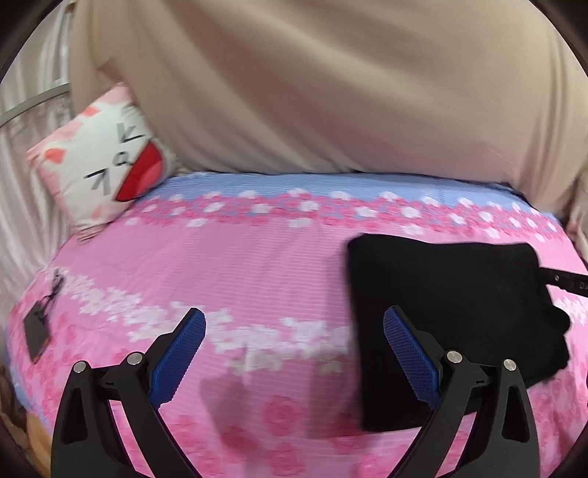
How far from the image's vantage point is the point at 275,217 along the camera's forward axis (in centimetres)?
39.8

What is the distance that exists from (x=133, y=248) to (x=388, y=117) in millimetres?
528

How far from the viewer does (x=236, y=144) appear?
0.478 m

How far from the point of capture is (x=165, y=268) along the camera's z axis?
31.0 centimetres

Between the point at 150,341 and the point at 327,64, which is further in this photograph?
the point at 327,64

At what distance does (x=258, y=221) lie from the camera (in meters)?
0.392

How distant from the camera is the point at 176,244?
35.6 centimetres

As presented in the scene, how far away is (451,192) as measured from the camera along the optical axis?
42.9 cm

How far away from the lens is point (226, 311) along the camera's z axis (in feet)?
0.816

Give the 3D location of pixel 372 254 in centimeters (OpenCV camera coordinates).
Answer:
(9.7, 1.0, 27.5)

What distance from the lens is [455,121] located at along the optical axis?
0.297m

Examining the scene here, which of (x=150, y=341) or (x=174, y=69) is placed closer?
(x=150, y=341)

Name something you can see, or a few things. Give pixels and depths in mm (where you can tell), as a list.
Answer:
- string [57,284]
- large beige fabric mass [312,92]: 329 mm
- cat-face pillow [107,166]
- black pants [452,313]: 186 mm
- pink flowered bed sheet [257,265]: 306 mm

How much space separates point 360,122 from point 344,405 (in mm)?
421

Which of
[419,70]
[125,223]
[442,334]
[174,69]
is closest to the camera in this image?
[442,334]

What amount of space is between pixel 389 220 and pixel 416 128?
18.4 cm

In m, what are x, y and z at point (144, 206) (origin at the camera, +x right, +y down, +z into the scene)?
(-0.390, -0.103, 0.488)

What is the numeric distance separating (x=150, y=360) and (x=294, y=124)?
1.482 ft
